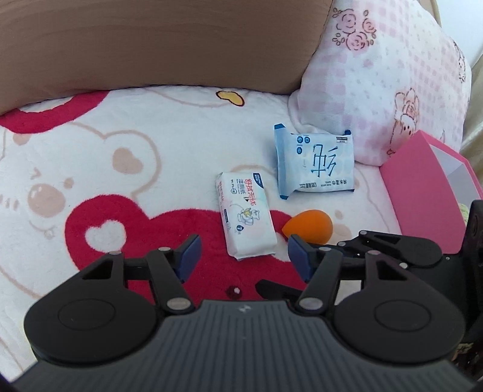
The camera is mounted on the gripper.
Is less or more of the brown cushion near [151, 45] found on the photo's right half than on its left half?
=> less
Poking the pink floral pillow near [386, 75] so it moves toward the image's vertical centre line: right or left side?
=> right
